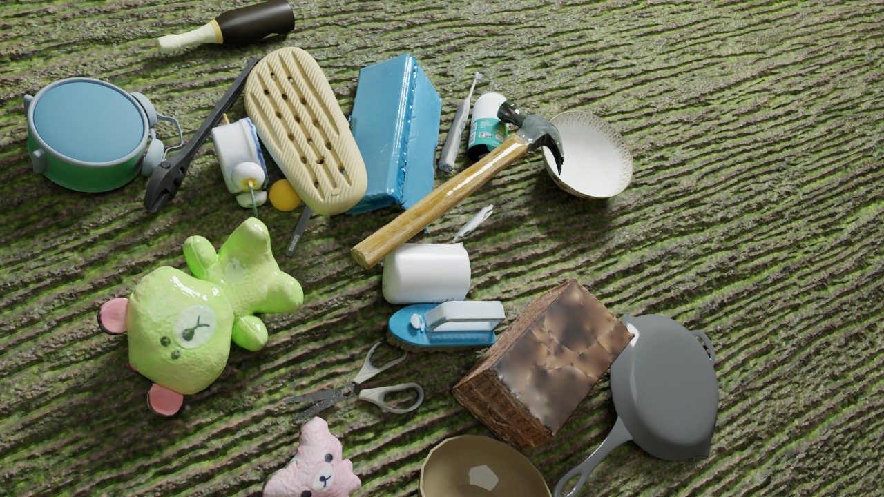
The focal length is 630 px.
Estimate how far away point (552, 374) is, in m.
0.717
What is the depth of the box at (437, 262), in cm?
80.1
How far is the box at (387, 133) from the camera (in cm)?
87.7
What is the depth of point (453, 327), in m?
0.740
